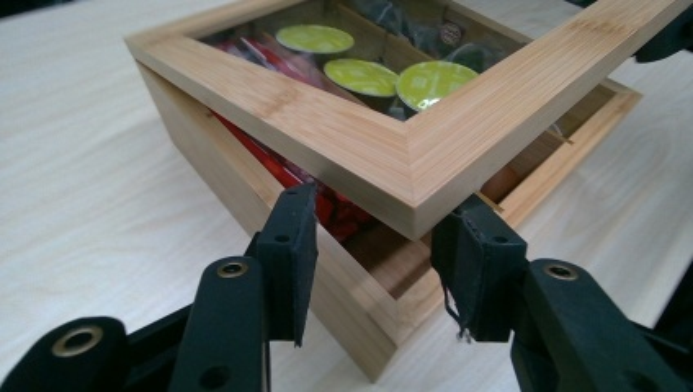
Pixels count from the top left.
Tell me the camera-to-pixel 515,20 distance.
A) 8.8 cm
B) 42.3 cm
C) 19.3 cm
B)

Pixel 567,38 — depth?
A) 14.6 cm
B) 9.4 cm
A)

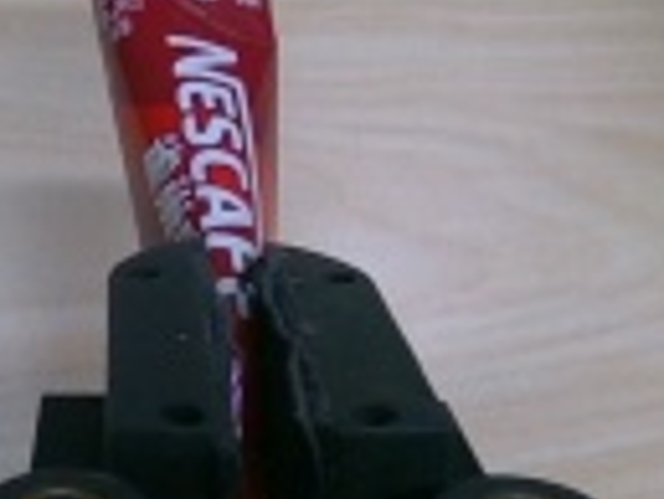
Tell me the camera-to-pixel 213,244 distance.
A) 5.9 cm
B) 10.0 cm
B)

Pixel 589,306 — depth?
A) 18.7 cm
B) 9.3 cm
A)

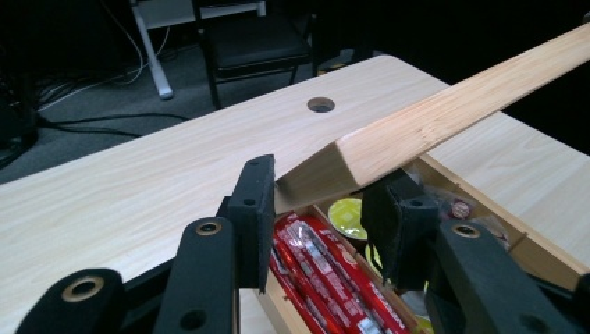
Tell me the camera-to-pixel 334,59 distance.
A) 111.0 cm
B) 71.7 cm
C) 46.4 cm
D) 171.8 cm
D)

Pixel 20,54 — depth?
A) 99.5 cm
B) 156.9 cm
B)

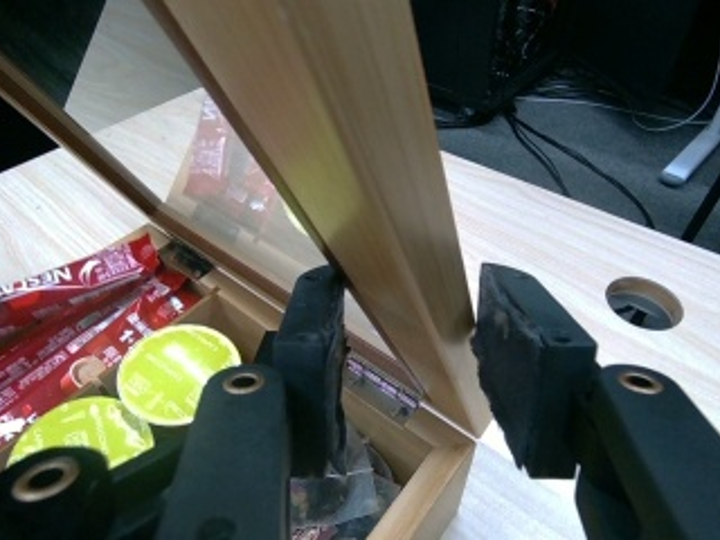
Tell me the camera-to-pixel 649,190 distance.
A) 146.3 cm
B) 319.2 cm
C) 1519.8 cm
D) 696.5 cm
A)

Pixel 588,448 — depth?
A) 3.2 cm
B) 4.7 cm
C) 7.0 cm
C)

